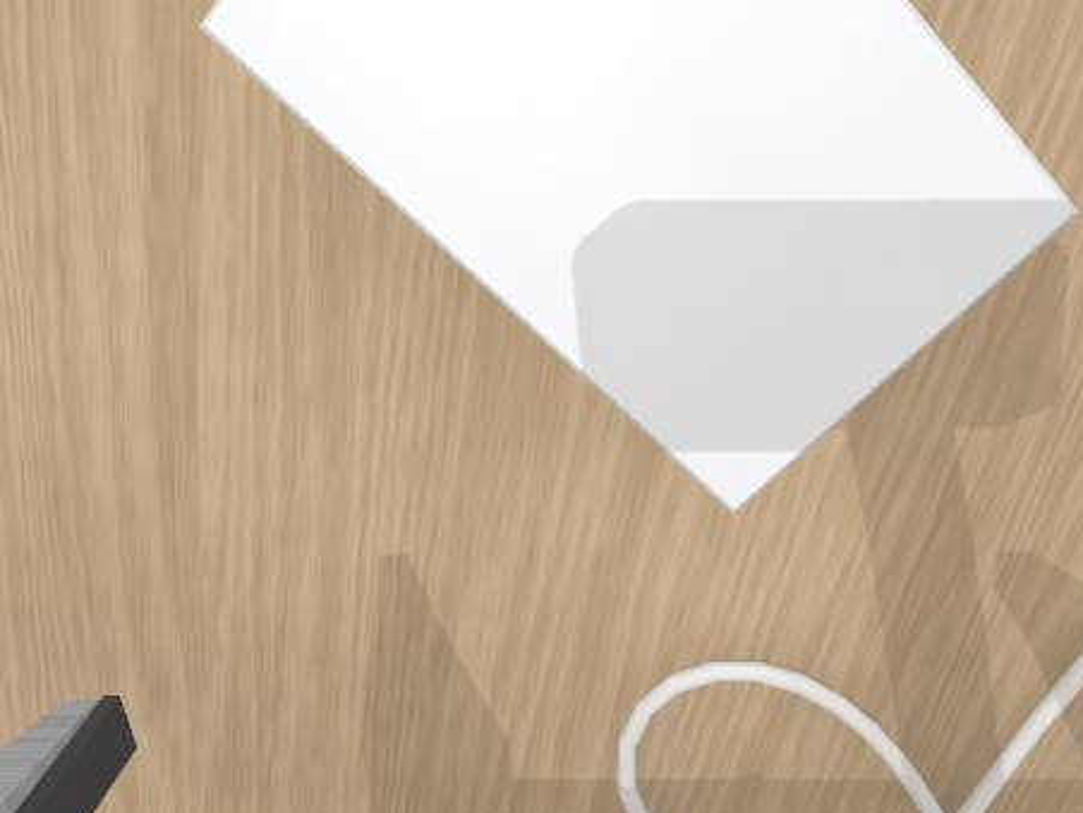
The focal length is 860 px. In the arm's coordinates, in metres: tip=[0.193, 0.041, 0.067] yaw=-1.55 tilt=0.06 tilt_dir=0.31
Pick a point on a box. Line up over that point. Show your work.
Box: at (679, 188)
Where the gripper would land: (623, 441)
Error right in the image ≈ 0.008 m
Error up in the image ≈ 0.053 m
Image right, in the arm's axes = (cos(yaw), sin(yaw)) = (cos(-1.55), sin(-1.55)) = (0.021, -1.000)
Image up, in the arm's axes = (-sin(yaw), cos(yaw)) = (1.000, 0.021)
Move = error right × image right + error up × image up = 0.008 × (0.021, -1.000) + 0.053 × (1.000, 0.021) = (0.053, -0.007) m
Goal = tip + move = (0.193, 0.041) + (0.053, -0.007) = (0.246, 0.034) m
Distance to move = √(0.053² + (-0.007)²) = 0.053 m
Lined up to begin with (within 0.02 m)? 0.053 ≥ 0.02, so no
